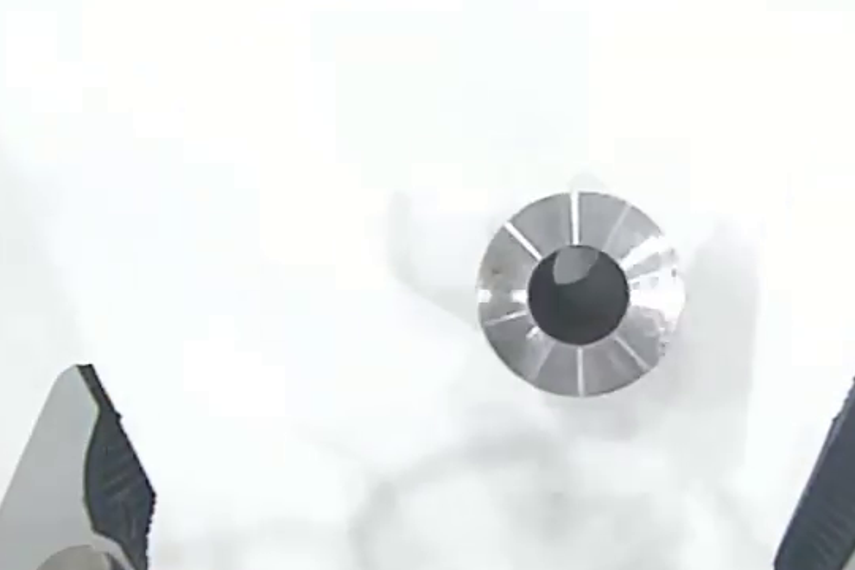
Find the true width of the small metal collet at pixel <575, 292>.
3.7 cm
